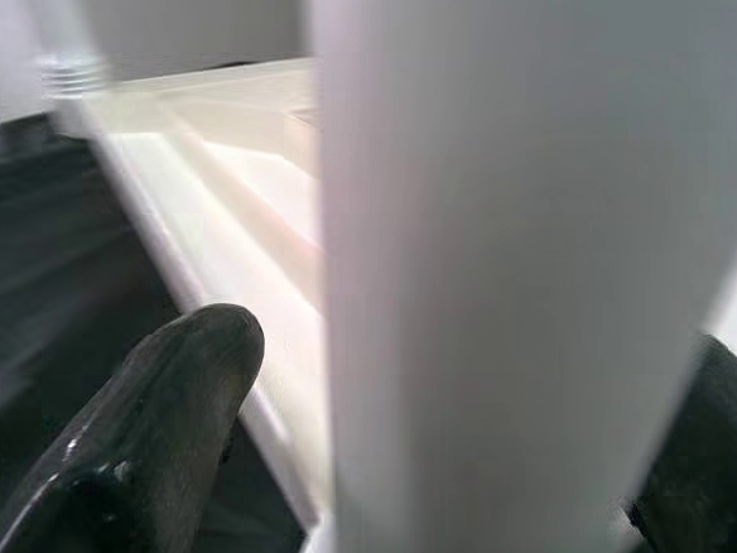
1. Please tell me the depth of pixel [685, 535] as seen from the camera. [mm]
66
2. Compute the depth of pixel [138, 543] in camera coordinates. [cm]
6.2
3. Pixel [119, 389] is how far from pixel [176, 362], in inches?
0.3
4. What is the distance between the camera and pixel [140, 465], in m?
0.061
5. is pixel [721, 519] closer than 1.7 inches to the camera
no
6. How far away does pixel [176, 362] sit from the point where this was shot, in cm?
6.4
